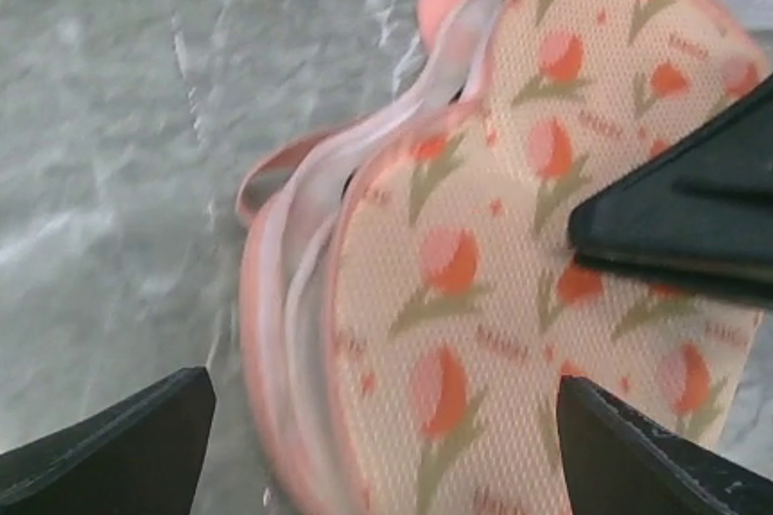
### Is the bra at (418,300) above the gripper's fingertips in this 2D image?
Yes.

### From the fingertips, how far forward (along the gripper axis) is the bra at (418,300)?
Roughly 2.3 in ahead of the tips.

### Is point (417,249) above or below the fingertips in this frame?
Point (417,249) appears above the fingertips in the frame.

